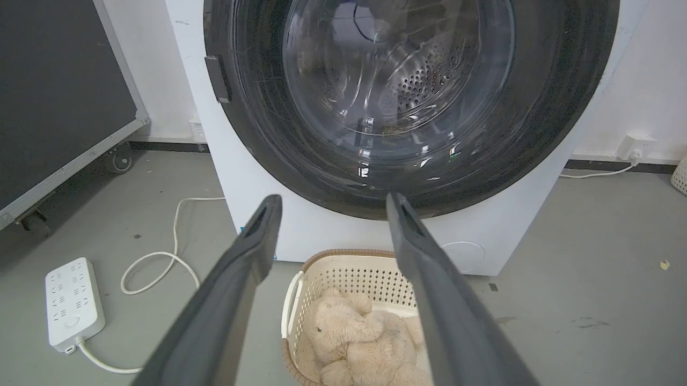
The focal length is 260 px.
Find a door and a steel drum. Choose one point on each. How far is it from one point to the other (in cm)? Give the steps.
Door: at (563, 107), depth: about 31.7 cm
Steel drum: at (423, 86), depth: about 40.2 cm
Offset in the image plane: about 16.2 cm
Depth offset = 40.2 - 31.7 = 8.5 cm
Straight-line distance = sqrt(offset in the image plane^2 + depth offset^2) = sqrt(16.2^2 + 8.5^2) = 18.3 cm
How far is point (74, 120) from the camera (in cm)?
78.9
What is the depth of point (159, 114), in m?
1.073
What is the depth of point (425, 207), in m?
0.432
